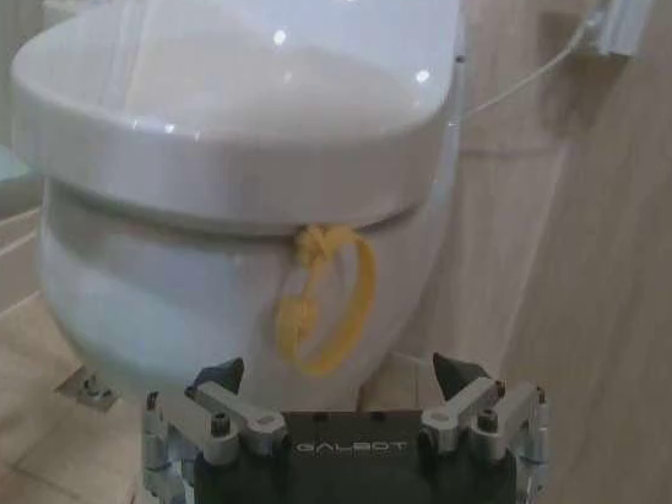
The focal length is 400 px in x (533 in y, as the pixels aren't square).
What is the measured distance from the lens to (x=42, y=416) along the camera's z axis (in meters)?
0.540

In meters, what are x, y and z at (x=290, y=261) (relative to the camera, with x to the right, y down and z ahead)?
(-0.028, 0.004, 0.241)

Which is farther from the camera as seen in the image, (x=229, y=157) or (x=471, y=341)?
(x=471, y=341)

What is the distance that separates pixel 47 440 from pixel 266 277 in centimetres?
47.2

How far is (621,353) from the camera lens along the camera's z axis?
1.829 feet

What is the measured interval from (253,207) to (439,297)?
2.380ft

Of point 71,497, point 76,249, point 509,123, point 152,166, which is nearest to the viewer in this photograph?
point 152,166

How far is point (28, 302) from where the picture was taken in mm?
732

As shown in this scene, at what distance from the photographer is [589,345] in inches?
25.13

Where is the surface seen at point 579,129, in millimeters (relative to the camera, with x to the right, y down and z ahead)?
(455, -172, 751)

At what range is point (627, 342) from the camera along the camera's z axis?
0.550 m

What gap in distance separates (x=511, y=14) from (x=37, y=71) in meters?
0.782

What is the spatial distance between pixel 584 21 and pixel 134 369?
0.845 meters

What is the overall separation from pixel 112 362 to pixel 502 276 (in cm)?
74.9

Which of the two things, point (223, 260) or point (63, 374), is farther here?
point (63, 374)

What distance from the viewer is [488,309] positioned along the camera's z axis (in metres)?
0.851

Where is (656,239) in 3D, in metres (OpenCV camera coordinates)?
(0.423, -0.012, 0.532)

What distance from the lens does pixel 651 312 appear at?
51.4cm

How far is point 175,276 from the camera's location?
229mm

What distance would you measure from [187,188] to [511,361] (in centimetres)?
79.7

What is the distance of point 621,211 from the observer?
2.049 ft

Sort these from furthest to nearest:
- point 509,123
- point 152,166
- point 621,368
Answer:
1. point 509,123
2. point 621,368
3. point 152,166

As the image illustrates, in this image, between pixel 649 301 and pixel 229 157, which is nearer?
pixel 229 157
